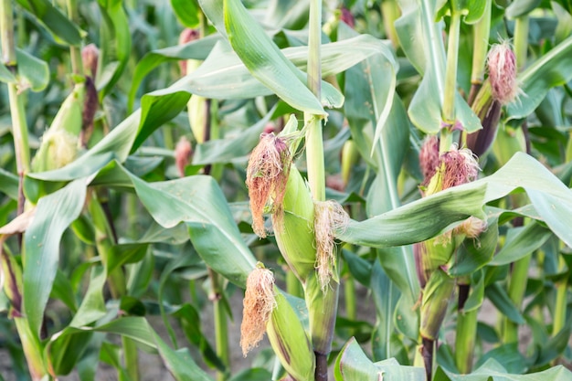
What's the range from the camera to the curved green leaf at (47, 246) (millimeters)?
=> around 1846 millimeters
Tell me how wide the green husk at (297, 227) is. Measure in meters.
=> around 0.054 meters
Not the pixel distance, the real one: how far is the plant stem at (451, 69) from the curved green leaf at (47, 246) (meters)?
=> around 0.741 meters
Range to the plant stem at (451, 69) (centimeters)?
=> around 166.4 centimeters
